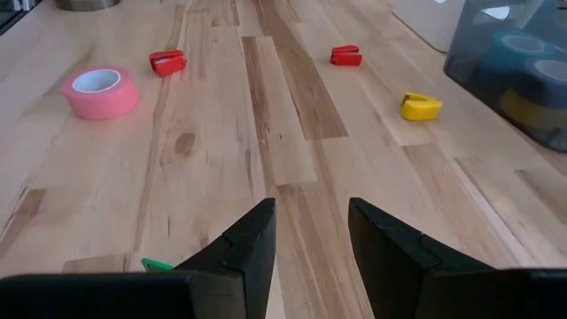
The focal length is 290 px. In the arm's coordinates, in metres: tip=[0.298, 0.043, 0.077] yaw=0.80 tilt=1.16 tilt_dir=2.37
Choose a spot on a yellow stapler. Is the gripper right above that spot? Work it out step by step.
Yellow stapler: pixel (420, 105)
Going straight down, the gripper lands at: (306, 298)
Error right in the picture: about 0.121 m
Error up in the picture: about 0.184 m
Picture right, in the arm's axes = (cos(yaw), sin(yaw)) = (cos(0.80), sin(0.80)) = (0.697, 0.717)
Picture up, in the arm's axes = (-sin(yaw), cos(yaw)) = (-0.717, 0.697)
Move = error right * picture right + error up * picture up = 0.121 * (0.697, 0.717) + 0.184 * (-0.717, 0.697) = (-0.048, 0.215) m
Target = tip + move = (0.298, 0.043) + (-0.048, 0.215) = (0.250, 0.258) m
Length of the move = sqrt((-0.048)^2 + 0.215^2) = 0.220 m
Lined up (within 0.02 m)? 0.220 >= 0.02, so no
